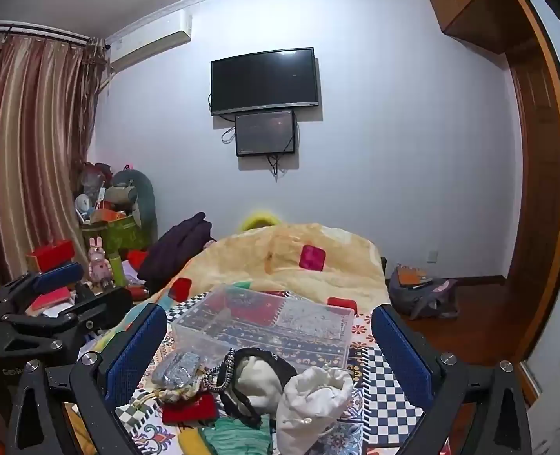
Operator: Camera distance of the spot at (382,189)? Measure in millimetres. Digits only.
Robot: 1511
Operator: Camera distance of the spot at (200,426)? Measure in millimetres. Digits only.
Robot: 214
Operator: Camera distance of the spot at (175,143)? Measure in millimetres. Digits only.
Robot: 1656
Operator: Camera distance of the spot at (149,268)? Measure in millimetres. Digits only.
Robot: 890
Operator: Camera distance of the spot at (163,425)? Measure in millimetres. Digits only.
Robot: 202
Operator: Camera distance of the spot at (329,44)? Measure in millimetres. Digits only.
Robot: 1311
